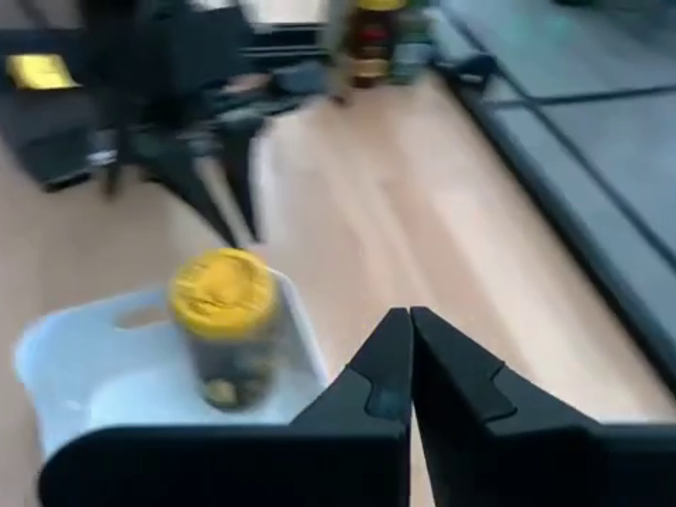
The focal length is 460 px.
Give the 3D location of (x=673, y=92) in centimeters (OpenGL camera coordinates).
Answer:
(182.7, 87.6, -236.6)

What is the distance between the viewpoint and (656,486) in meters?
0.035

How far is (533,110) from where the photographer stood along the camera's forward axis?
208.2 cm

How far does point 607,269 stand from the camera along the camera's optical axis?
0.387 meters

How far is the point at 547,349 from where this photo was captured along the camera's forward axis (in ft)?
1.153

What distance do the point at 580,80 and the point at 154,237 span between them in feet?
8.357

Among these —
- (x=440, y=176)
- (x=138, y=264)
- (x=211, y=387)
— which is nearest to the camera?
(x=211, y=387)

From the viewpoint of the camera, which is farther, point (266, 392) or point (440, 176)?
point (440, 176)

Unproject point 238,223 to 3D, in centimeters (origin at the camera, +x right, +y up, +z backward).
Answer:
(-8.0, 2.4, -37.3)

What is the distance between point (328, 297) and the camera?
36.0 cm

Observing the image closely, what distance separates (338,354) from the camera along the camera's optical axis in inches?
13.09

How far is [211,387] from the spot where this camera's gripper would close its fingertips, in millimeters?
191

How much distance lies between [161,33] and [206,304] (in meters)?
0.141

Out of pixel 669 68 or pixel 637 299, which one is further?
pixel 669 68

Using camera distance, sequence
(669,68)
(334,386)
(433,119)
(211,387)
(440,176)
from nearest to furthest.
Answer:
1. (334,386)
2. (211,387)
3. (440,176)
4. (433,119)
5. (669,68)

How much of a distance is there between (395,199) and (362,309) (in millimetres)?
127

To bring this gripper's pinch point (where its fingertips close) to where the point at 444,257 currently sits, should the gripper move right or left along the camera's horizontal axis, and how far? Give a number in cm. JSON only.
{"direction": "right", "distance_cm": 7.8}

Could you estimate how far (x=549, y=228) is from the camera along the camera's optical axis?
0.432 meters

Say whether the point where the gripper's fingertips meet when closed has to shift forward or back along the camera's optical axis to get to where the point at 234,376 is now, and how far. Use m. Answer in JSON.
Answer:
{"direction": "forward", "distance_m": 0.149}

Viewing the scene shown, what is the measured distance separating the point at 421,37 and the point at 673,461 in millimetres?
545

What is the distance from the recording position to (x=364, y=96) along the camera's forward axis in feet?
1.737

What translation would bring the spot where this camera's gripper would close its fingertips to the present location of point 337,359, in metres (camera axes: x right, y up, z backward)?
(-0.016, -0.059, -0.221)

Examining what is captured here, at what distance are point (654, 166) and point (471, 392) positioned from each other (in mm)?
2354

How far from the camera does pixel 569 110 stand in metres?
2.124

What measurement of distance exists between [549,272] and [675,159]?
2129mm

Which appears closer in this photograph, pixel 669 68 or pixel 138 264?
pixel 138 264

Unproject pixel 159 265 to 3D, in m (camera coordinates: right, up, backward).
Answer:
(-0.138, -0.009, -0.361)
